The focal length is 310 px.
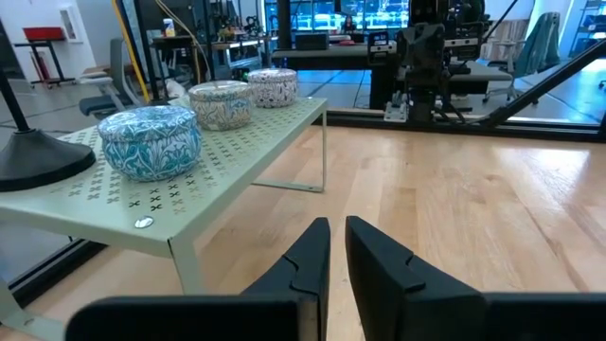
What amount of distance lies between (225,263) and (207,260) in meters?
0.022

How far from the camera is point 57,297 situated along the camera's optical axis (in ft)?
0.958

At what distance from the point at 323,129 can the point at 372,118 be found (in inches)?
13.55

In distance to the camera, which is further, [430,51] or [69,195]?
[430,51]

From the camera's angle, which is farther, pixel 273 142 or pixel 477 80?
pixel 477 80

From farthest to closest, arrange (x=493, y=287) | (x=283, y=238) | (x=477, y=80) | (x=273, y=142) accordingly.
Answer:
(x=477, y=80)
(x=283, y=238)
(x=493, y=287)
(x=273, y=142)

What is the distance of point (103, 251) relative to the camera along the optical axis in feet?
1.155

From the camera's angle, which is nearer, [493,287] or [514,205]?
[493,287]

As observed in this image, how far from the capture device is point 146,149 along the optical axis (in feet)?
0.609

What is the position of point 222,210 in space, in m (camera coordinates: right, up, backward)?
(-0.051, -0.023, -0.189)

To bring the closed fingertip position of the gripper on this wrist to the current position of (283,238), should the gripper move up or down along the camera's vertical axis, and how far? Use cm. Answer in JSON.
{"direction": "down", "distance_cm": 5.8}

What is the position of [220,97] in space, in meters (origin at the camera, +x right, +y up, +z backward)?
(-0.079, 0.070, -0.282)

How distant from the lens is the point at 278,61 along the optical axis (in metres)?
1.086

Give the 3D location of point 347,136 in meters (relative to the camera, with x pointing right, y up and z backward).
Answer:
(0.092, 0.082, -0.683)

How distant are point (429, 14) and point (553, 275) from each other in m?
0.438

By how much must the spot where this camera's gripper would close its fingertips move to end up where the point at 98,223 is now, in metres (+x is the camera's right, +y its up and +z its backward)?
(-0.119, -0.007, -0.051)

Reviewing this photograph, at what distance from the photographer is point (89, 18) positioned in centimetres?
457.8

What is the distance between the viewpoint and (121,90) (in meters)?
2.992

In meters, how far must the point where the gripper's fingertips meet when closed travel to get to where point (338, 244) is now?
0.251

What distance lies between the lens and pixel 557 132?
633 millimetres

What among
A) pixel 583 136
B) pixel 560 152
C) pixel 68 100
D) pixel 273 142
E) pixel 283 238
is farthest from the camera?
pixel 68 100

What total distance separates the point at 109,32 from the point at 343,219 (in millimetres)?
5832

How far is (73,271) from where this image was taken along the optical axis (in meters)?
0.324

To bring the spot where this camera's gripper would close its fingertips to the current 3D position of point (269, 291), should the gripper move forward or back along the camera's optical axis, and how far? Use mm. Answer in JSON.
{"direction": "back", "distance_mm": 51}

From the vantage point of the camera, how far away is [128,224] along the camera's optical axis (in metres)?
0.158

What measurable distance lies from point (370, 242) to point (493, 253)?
0.318 meters

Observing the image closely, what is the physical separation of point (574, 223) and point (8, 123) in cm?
514.5
